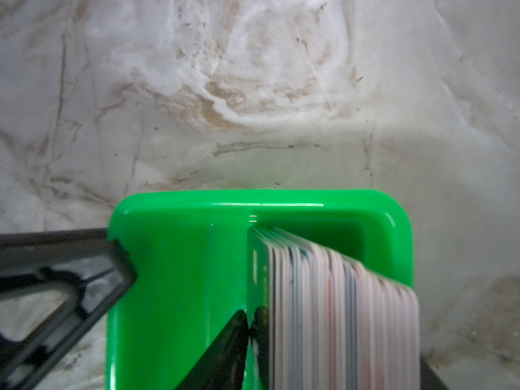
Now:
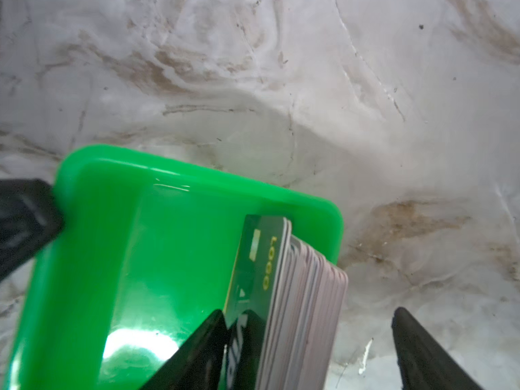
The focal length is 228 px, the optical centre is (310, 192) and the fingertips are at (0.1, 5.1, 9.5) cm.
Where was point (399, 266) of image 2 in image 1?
out of view
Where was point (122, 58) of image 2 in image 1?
[172, 94]
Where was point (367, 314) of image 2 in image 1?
out of view
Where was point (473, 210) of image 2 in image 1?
out of view
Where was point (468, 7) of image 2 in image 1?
out of view
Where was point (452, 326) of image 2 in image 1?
out of view
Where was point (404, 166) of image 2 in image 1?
out of view
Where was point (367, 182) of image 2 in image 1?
[483, 242]
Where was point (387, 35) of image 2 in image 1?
[511, 25]
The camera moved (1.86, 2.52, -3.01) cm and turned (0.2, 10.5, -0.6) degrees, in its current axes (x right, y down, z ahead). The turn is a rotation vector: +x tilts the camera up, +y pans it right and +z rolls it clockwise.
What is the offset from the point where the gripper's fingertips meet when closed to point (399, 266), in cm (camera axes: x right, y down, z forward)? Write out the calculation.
Same point in image 1: out of view, so can't triangulate
Estimated depth ≈ 13.0 cm
Right of the camera ≈ 5.1 cm
Down from the camera ≈ 4.0 cm
From the fingertips = (right, down, depth) − fingertips = (5.1, 4.0, 13.0) − (0.1, 5.1, 9.5) = (5.0, -1.1, 3.5) cm
Is that point where the fingertips would close? no
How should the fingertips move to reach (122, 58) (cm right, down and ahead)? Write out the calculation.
Same point in image 1: (172, 94)
Lens distortion: small, but non-square pixels can throw off triangulation
Estimated depth ≈ 13.6 cm
Right of the camera ≈ -11.2 cm
Down from the camera ≈ -7.4 cm
From the fingertips = (right, down, depth) − fingertips = (-11.2, -7.4, 13.6) − (0.1, 5.1, 9.5) = (-11.3, -12.5, 4.1) cm
Is that point where the fingertips would close? no
